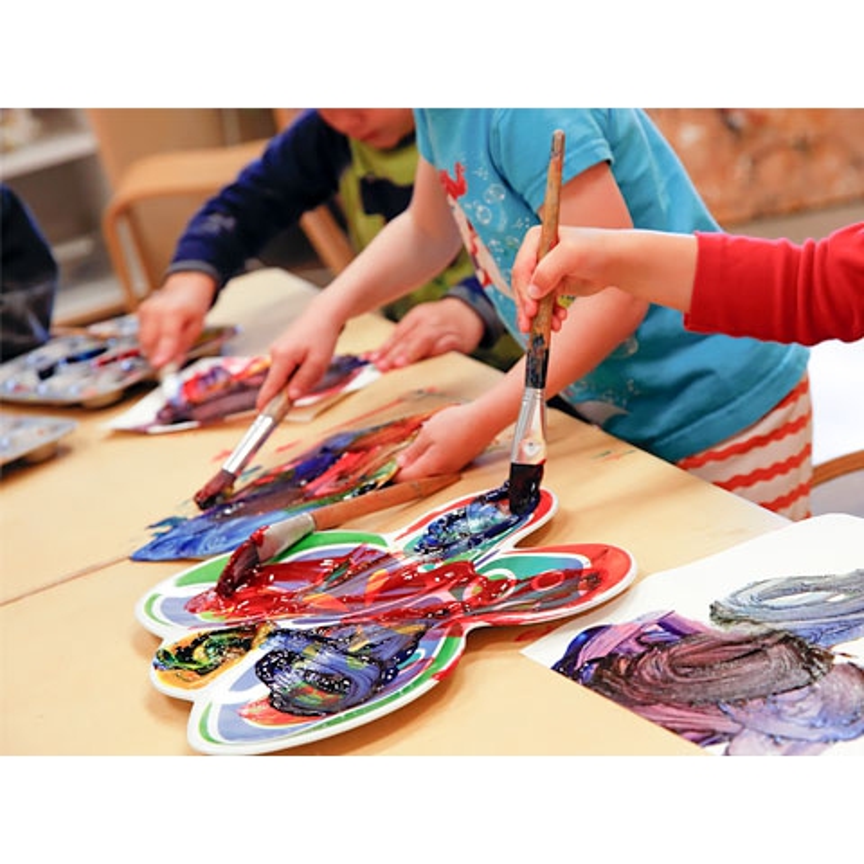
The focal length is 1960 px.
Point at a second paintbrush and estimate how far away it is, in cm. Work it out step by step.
Pixel: (535, 360)
Edge pixels: (521, 512), (560, 130)
Span in the image = sqrt((560 - 521)^2 + (512 - 130)^2) = 384 px
Actual span: about 23.4 cm
Distance from the camera = focal length * actual span / span in the image = 1960 * 23.4 / 384 = 119.4 cm
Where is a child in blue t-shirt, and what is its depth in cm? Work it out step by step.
Pixel: (605, 330)
Edge pixels: (411, 206), (805, 449)
Span in the image = sqrt((805 - 411)^2 + (449 - 206)^2) = 463 px
Actual span: about 31.8 cm
Distance from the camera = focal length * actual span / span in the image = 1960 * 31.8 / 463 = 134.6 cm
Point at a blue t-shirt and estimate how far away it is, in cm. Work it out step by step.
Pixel: (656, 195)
Edge pixels: (479, 108), (735, 432)
Span in the image = sqrt((735 - 479)^2 + (432 - 108)^2) = 413 px
Actual span: about 28.3 cm
Distance from the camera = focal length * actual span / span in the image = 1960 * 28.3 / 413 = 134.3 cm
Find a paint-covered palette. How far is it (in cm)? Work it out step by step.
Pixel: (359, 621)
Edge pixels: (153, 683), (621, 549)
Span in the image = sqrt((621 - 153)^2 + (683 - 549)^2) = 487 px
Actual span: about 28.0 cm
Distance from the camera = focal length * actual span / span in the image = 1960 * 28.0 / 487 = 112.7 cm
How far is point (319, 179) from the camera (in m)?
1.780
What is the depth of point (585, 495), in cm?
123.3
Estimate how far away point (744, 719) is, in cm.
100.6
